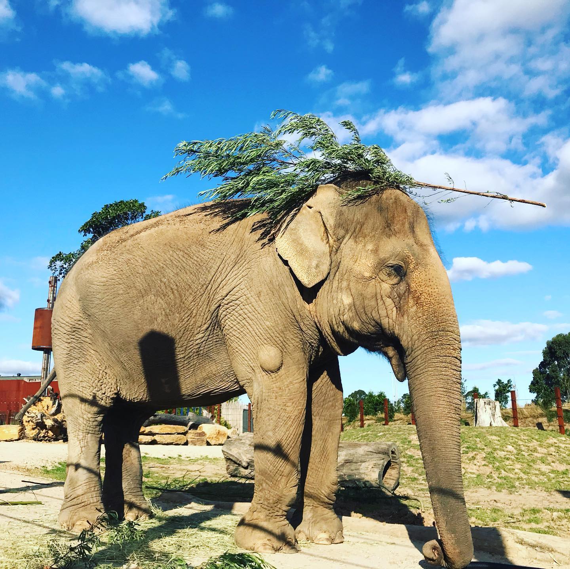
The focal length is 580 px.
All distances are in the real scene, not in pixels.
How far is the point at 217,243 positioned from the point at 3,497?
5052 millimetres

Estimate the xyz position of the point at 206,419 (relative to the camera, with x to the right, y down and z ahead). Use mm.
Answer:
(-3193, 5522, 23859)

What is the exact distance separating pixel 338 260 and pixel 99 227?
2484 cm

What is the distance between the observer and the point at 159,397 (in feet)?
19.8

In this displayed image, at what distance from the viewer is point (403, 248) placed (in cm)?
495

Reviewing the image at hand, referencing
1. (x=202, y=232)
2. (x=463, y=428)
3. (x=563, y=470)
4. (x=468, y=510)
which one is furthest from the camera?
(x=463, y=428)

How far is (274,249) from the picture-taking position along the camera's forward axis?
17.8 ft

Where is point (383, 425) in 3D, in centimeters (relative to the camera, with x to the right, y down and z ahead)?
(317, 453, 1880)

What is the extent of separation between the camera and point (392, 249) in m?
4.97

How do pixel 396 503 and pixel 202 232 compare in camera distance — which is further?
pixel 396 503

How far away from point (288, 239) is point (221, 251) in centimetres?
78

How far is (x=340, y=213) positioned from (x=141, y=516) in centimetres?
419

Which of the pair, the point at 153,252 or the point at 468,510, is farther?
the point at 468,510

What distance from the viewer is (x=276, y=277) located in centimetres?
534

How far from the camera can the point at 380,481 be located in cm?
902

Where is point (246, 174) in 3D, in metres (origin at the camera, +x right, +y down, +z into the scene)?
(-0.40, -1.15, 6.12)

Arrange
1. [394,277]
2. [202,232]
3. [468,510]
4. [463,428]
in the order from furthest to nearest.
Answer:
[463,428], [468,510], [202,232], [394,277]

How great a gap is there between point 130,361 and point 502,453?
33.6 ft

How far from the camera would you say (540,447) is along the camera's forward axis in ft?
45.4

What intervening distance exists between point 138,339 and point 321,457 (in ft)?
7.13

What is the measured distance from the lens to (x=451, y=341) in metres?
4.62

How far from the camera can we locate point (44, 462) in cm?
1345

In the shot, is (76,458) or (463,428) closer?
(76,458)
